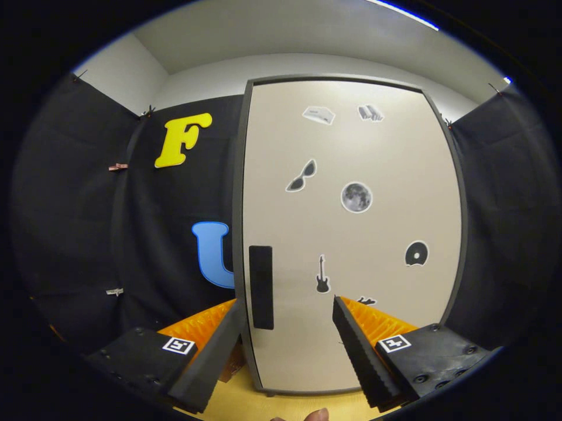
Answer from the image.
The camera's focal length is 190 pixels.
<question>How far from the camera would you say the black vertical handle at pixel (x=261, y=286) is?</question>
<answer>Around 0.249 metres</answer>
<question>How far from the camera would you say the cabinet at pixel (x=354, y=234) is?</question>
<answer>Around 0.240 metres</answer>
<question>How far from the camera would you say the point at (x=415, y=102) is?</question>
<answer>Around 0.240 metres</answer>
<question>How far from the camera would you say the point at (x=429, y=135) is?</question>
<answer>Around 0.230 metres</answer>
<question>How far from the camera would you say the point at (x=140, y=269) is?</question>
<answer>Around 0.644 metres</answer>
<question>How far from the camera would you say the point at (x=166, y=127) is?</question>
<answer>Around 0.734 metres</answer>
